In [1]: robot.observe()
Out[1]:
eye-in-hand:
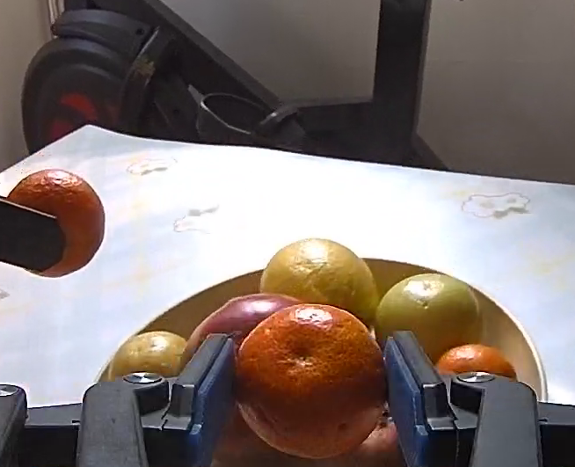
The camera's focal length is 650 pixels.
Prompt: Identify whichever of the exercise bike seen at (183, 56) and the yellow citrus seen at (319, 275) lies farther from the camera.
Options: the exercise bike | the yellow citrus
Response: the exercise bike

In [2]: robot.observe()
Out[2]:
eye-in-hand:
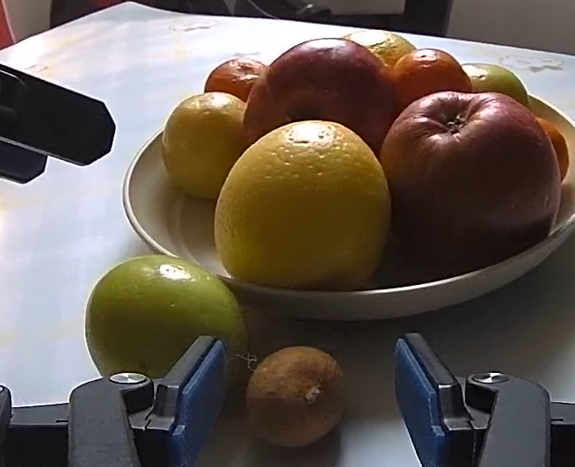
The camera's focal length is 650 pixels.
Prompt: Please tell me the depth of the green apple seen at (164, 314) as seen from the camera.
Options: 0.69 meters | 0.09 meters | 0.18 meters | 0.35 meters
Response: 0.18 meters

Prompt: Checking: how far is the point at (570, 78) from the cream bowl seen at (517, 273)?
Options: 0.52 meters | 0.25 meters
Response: 0.25 meters

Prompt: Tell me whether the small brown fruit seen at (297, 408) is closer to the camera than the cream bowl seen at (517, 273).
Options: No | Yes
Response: Yes

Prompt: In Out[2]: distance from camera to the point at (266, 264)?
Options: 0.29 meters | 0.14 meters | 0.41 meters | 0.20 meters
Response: 0.20 meters

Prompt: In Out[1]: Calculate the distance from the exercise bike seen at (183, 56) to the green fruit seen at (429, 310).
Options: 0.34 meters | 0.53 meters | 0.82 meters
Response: 0.82 meters

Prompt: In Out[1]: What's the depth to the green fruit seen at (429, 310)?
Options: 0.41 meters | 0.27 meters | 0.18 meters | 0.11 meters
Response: 0.27 meters

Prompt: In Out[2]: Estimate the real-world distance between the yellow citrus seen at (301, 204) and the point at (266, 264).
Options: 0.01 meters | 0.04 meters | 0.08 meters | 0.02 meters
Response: 0.02 meters

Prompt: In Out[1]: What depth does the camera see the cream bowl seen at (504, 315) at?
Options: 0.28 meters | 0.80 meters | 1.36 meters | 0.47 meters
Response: 0.28 meters

